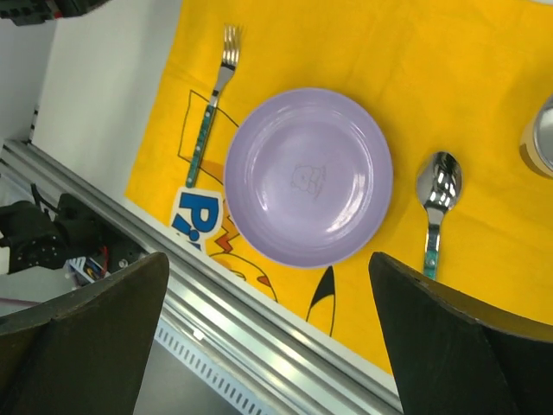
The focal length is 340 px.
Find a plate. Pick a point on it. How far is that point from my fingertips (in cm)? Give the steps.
Where the fingertips would meet: pixel (267, 256), depth ~ 14.9 cm
Plate: pixel (309, 175), depth ~ 39.4 cm
Ahead = object depth - fingertip depth = 39.4 - 14.9 = 24.5 cm
Right of the fingertips ~ 4.2 cm
Down from the fingertips ~ -6.1 cm
Straight-line distance = sqrt(ahead**2 + right**2 + down**2) = sqrt(24.5**2 + 4.2**2 + (-6.1)**2) = 25.6 cm
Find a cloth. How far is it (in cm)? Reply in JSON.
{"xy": [452, 75], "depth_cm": 32.8}
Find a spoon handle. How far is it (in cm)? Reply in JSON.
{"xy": [433, 237], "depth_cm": 34.1}
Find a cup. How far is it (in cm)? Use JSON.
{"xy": [537, 142], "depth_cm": 24.1}
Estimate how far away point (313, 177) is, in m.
0.393
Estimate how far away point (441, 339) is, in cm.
8.7
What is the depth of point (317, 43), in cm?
38.2
